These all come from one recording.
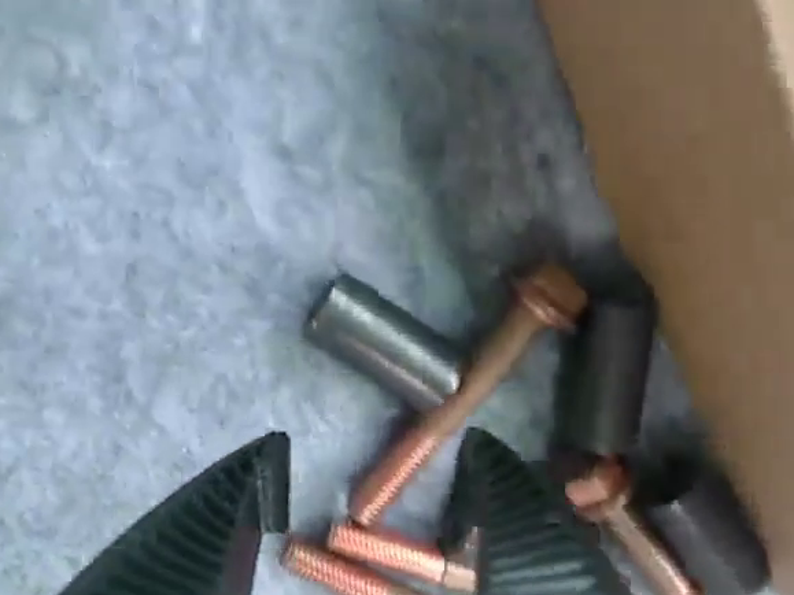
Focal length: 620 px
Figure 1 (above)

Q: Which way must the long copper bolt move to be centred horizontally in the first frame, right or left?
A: left
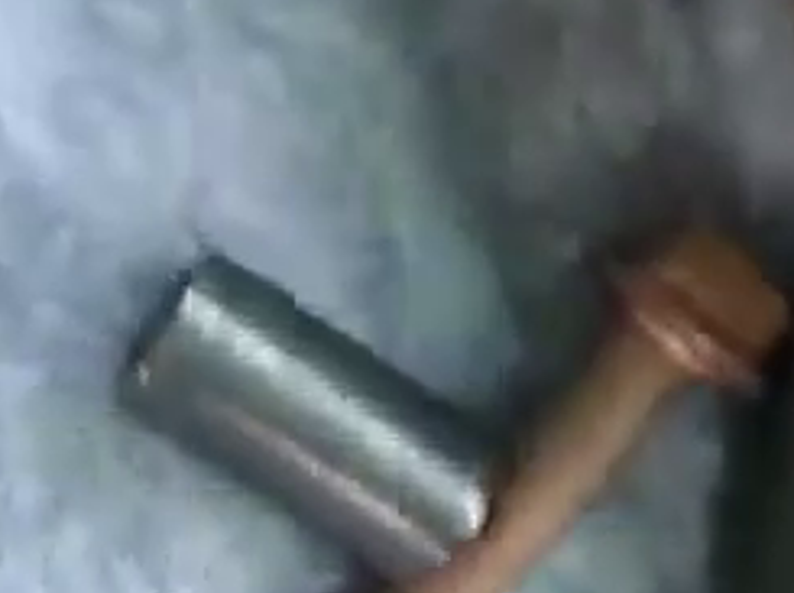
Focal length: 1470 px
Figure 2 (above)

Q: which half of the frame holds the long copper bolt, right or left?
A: right
